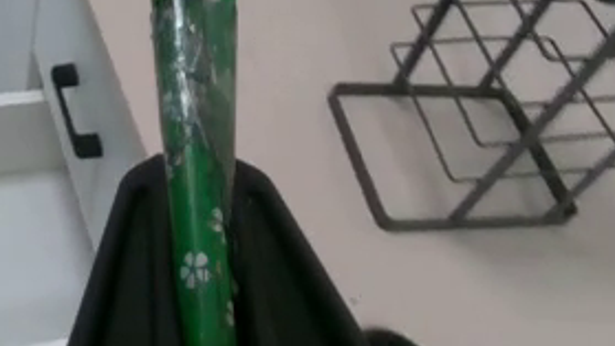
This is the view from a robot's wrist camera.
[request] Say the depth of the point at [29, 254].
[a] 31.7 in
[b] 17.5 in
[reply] [a]
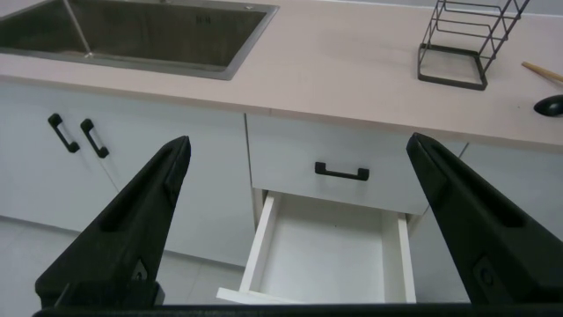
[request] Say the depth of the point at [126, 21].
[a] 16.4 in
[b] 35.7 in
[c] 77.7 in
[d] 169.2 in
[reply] [b]
